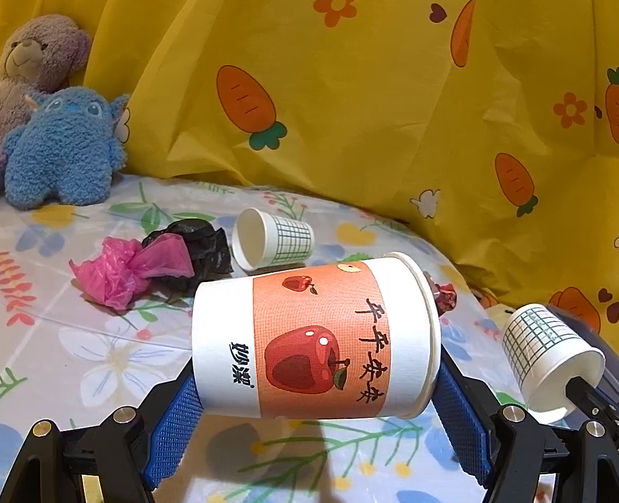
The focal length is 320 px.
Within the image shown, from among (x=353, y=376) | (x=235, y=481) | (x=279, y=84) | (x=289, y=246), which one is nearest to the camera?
(x=353, y=376)

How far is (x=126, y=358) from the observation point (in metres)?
0.200

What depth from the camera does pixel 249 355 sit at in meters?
0.096

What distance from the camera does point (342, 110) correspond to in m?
0.468

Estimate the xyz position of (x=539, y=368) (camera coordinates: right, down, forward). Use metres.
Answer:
(0.146, 0.072, 0.153)

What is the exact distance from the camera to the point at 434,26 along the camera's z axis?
35.2cm

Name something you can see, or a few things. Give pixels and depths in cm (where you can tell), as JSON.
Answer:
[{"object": "black bag", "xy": [199, 244], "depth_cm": 25.2}, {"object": "brown bear", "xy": [3, 98]}, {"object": "pink plastic bag", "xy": [130, 272], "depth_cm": 23.7}, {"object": "yellow carrot-print curtain", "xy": [376, 94], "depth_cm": 43.7}, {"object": "checked cup", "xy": [548, 355], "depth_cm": 15.3}]

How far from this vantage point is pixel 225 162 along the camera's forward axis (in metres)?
0.511

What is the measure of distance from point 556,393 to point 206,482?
23.7 centimetres

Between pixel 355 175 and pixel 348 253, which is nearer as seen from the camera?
pixel 348 253

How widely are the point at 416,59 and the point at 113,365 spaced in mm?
513

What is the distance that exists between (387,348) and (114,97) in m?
0.546

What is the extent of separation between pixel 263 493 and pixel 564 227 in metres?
0.783

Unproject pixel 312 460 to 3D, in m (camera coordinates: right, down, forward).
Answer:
(0.001, 0.138, 0.178)

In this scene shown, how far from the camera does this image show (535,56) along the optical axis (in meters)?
0.422

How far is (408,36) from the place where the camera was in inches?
14.74

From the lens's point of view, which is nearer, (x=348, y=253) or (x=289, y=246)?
(x=289, y=246)

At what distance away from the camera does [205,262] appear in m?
0.287
